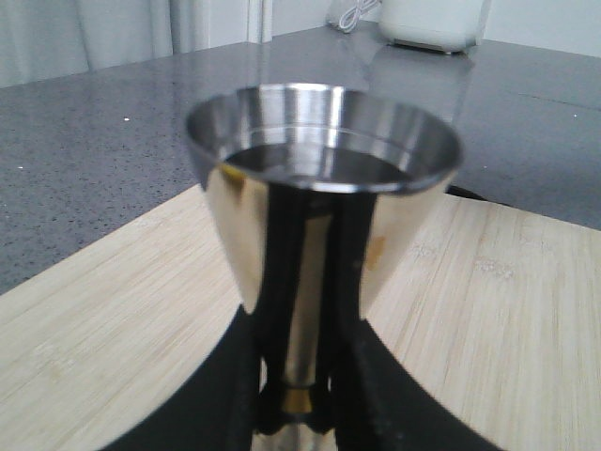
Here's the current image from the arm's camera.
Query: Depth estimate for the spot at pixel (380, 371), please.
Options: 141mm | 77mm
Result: 77mm
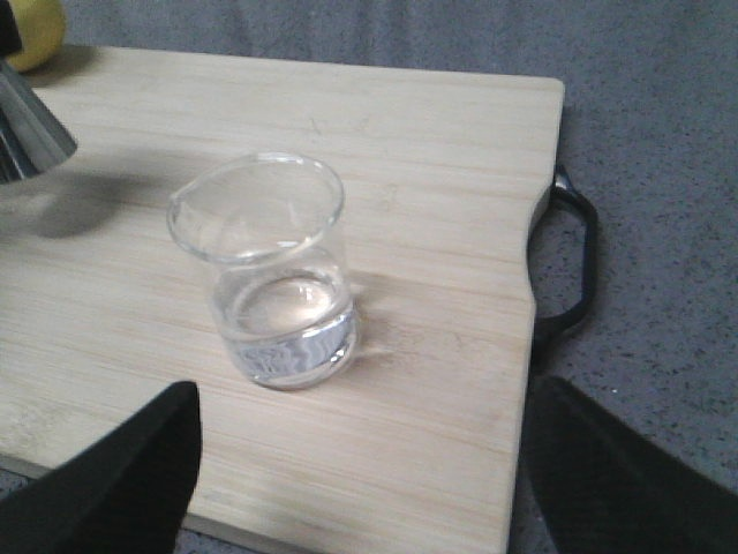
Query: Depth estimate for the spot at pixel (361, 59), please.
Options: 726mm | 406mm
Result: 406mm
